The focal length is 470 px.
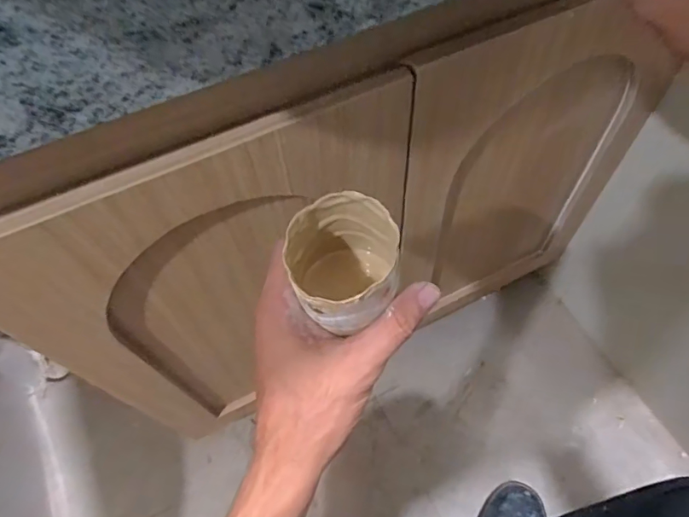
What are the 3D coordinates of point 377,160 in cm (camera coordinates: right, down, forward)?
(2.8, -8.4, 40.6)

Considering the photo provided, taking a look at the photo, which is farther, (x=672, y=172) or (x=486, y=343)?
(x=486, y=343)

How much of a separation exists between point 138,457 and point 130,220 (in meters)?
0.63

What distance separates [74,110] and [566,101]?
46.0 cm

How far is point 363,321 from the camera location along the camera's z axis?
0.27 m

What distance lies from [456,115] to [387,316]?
22.6 cm

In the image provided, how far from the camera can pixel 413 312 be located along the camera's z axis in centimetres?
27.2

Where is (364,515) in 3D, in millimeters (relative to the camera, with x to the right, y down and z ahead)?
(32, 415, 765)

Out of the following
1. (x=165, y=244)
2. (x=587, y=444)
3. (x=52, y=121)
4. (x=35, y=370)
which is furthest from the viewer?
(x=35, y=370)

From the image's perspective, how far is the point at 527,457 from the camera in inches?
31.40

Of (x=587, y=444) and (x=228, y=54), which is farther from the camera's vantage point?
(x=587, y=444)

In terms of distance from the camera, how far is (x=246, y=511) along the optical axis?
0.25 meters

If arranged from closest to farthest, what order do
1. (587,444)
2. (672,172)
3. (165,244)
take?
1. (165,244)
2. (672,172)
3. (587,444)

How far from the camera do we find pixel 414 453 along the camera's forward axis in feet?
2.60

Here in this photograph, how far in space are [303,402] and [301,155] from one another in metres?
0.19

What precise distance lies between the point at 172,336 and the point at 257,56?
0.31 meters

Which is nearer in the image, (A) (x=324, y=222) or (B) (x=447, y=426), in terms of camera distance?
(A) (x=324, y=222)

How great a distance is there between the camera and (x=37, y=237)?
0.31 metres

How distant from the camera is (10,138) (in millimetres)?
247

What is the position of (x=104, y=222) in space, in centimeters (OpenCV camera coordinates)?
(-16.5, -2.5, 32.5)

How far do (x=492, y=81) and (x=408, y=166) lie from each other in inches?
3.94

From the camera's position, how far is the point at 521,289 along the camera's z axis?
934 mm

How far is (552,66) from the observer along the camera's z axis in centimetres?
43.1
